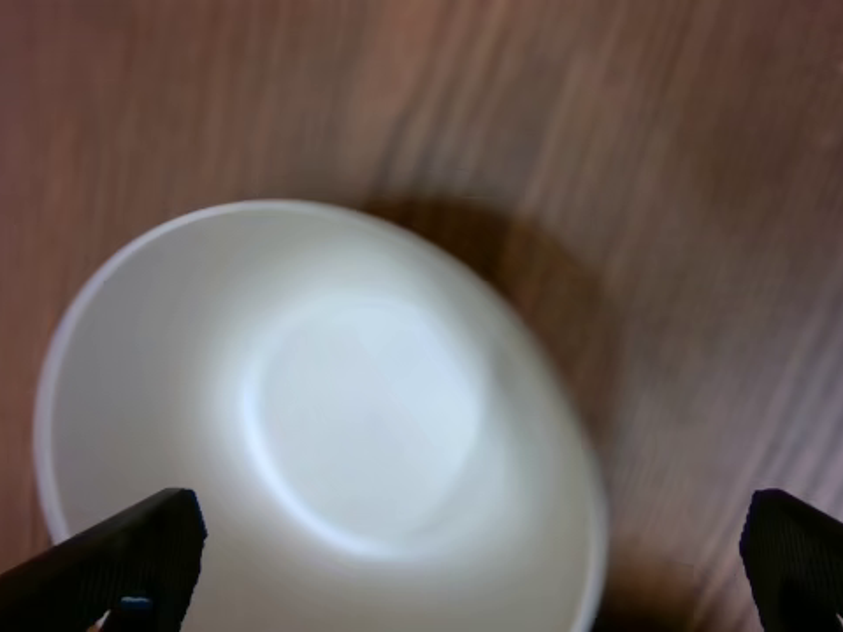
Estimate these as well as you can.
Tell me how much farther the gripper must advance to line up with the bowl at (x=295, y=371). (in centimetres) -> About 11.8 cm.
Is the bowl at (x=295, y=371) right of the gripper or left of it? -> Left, judging by the image.
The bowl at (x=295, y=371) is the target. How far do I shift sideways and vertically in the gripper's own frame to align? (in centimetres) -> Go 6.5 cm left and 4.0 cm down.
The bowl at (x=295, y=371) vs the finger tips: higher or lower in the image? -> In the image, the bowl at (x=295, y=371) appears higher than the finger tips.
